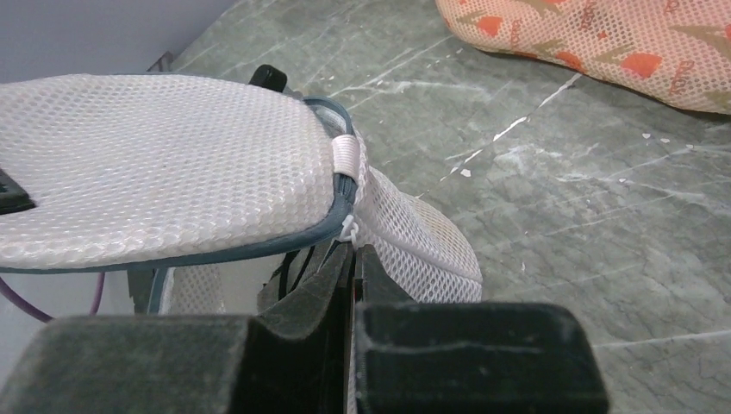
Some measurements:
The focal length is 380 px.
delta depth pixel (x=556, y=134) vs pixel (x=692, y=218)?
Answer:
2.3 inches more distance.
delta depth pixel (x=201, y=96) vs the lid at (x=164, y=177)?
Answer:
1.5 inches more distance.
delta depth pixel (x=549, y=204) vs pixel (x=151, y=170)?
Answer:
5.4 inches more distance.
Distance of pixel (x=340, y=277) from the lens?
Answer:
About 4.1 inches.
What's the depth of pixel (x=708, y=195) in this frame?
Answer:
Depth: 8.7 inches.
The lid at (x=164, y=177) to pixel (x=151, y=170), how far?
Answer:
Around 0.2 inches, point to point.
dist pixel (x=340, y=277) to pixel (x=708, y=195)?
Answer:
About 9.5 inches, straight-line.
